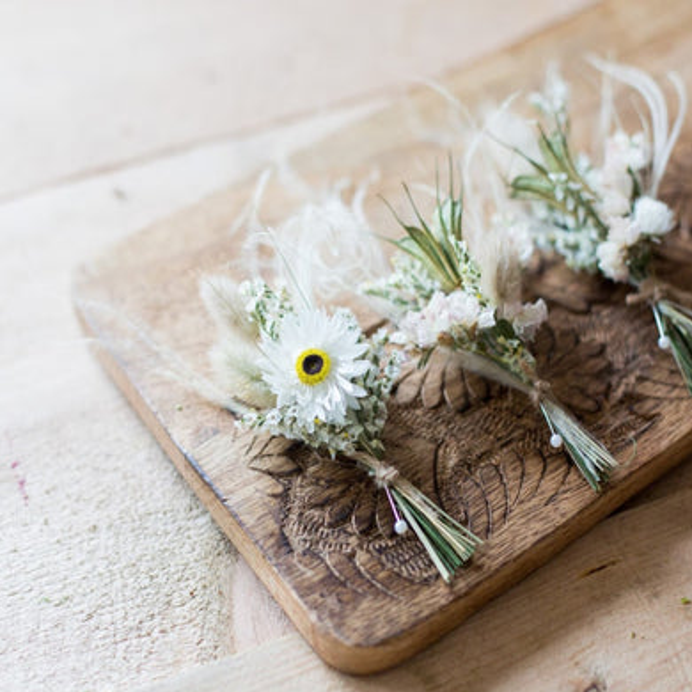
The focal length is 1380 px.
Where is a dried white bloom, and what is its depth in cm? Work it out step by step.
Location: (316, 366)
Opposite edges: (314, 311), (316, 421)
Size in pixels = sqrt((316 - 314)**2 + (421 - 311)**2) = 110 px
Physical size ~ 3.2 cm
Depth = focal length * physical size / size in pixels = 1380 * 3.2 / 110 = 40.1 cm
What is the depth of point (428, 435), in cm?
42.7
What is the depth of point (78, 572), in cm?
41.5
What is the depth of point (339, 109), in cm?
57.6
